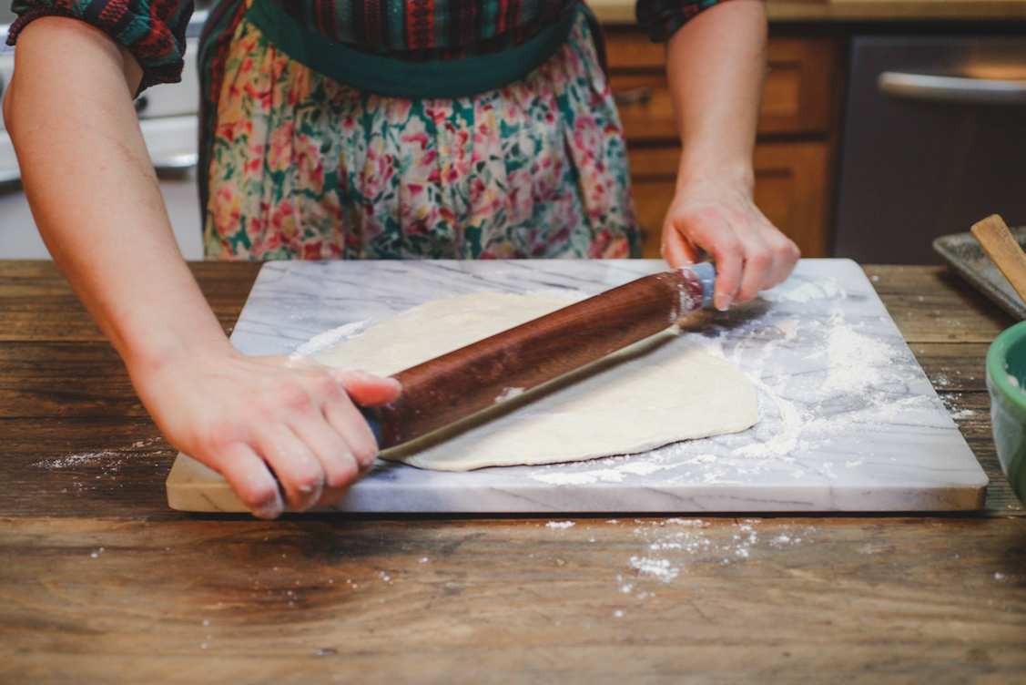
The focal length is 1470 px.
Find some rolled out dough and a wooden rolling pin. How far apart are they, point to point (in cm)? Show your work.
Rolled out dough: at (566, 403), depth ≈ 92.0 cm
Wooden rolling pin: at (538, 352), depth ≈ 89.5 cm
Gap across the image ≈ 3.7 cm
Depth gap = 92.0 − 89.5 = 2.5 cm
Straight-line distance = √(gap across the image² + depth gap²) = √(3.7² + 2.5²) = 4.5 cm
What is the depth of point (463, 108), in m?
1.141
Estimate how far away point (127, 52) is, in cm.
95.8
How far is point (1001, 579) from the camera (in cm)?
76.8
